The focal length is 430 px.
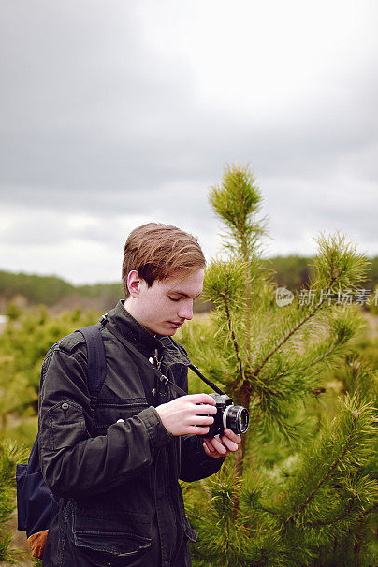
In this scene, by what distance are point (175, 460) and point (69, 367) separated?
0.55 metres

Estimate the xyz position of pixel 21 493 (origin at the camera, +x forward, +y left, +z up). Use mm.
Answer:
(1465, 594, -744)

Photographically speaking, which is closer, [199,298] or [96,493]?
[96,493]

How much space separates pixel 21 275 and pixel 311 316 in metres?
49.8

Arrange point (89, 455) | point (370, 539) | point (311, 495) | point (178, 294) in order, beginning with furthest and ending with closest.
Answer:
point (370, 539) → point (311, 495) → point (178, 294) → point (89, 455)

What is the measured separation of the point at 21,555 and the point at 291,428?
3205 mm

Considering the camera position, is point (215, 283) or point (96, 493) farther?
point (215, 283)

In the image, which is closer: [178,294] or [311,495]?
[178,294]

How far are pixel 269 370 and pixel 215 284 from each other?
1.94 feet

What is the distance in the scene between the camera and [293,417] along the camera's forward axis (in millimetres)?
2989

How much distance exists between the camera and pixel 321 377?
2.26 m

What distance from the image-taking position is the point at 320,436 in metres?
1.96

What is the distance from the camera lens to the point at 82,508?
4.31 feet

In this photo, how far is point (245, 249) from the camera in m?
2.22

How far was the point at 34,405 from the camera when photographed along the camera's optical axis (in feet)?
22.4

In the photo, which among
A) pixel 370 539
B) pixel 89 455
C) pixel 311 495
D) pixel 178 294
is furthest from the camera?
pixel 370 539

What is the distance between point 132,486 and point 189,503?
0.92m

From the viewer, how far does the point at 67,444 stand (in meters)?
1.20

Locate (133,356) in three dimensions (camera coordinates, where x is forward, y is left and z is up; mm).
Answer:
(1488, 197, -260)

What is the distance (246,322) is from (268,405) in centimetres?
46

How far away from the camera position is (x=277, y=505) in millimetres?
1900

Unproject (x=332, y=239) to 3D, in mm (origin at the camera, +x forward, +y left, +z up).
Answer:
(1965, -649, 195)

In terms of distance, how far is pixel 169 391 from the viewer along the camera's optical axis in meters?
1.56
